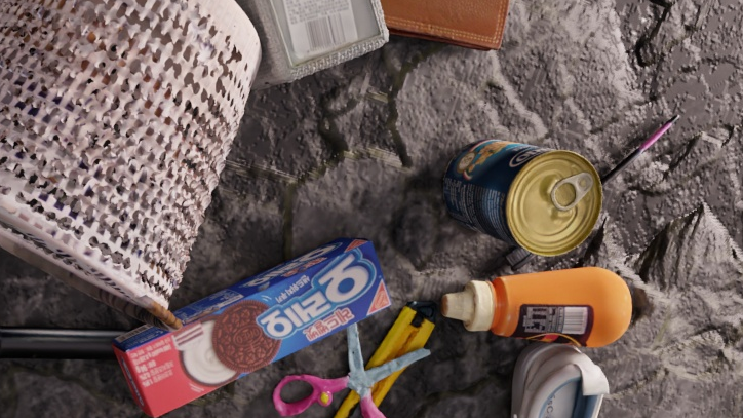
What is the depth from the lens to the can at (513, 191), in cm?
71.3
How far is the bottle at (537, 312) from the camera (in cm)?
76.9
